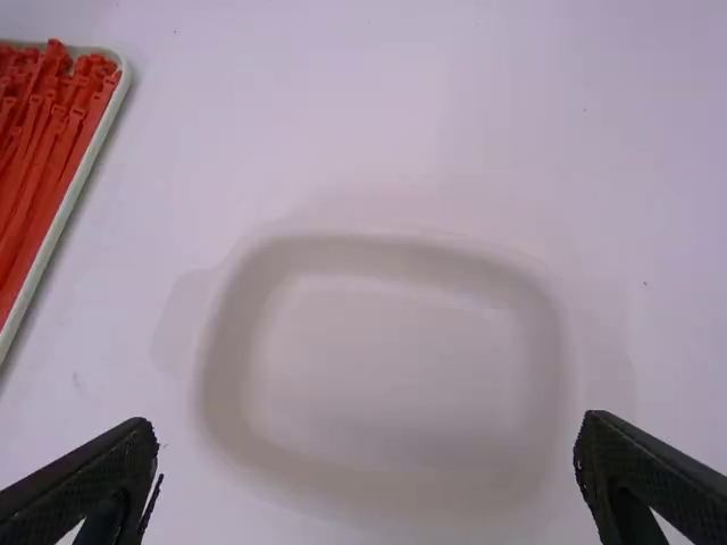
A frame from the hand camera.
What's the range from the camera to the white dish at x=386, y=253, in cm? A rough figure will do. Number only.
26

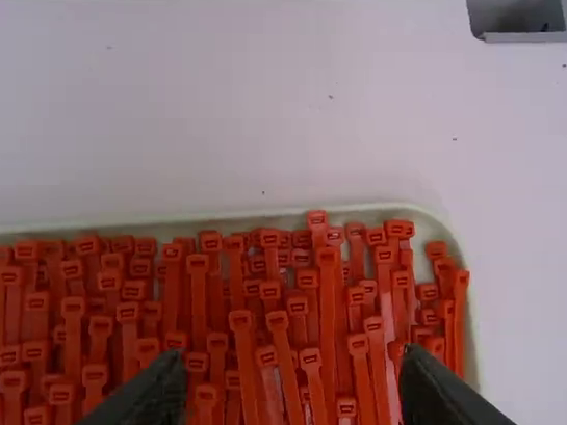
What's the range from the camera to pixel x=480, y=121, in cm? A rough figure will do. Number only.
22

